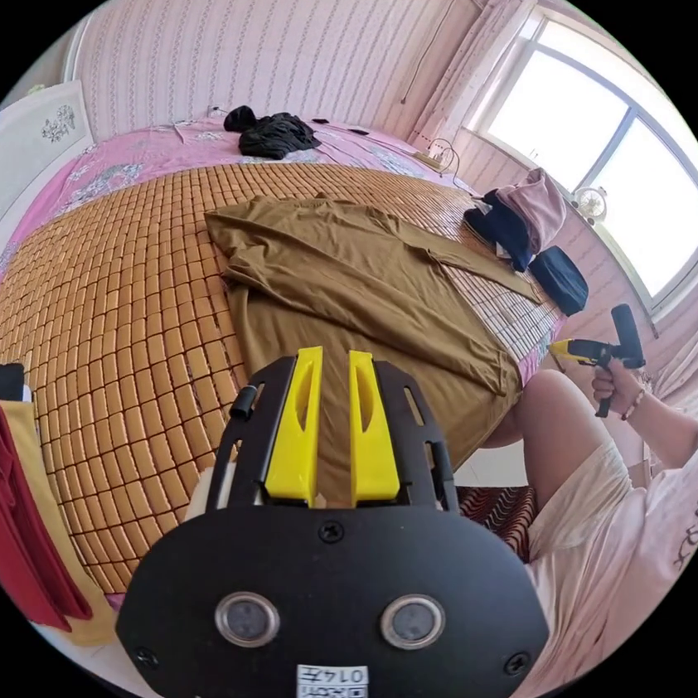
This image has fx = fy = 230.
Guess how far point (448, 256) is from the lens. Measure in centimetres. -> approximately 52 cm
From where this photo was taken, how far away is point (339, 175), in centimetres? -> approximately 59 cm
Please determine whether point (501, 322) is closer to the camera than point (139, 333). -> no
